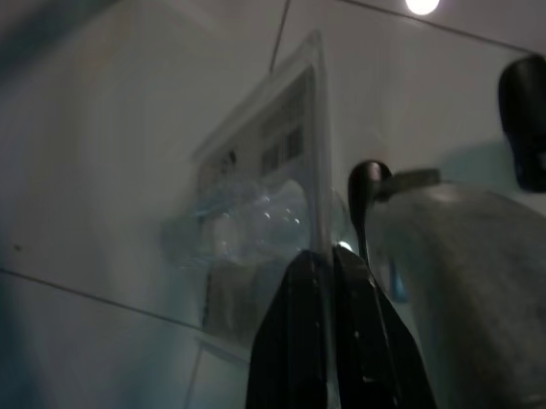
The surface at (259, 345) appears at a camera distance of 8.9 centimetres.
Between the surface at (264, 169) and the surface at (314, 298), the lens is nearest to the surface at (314, 298).
Depth comparison of the surface at (383, 114) and the surface at (304, 290): the farther is the surface at (383, 114).
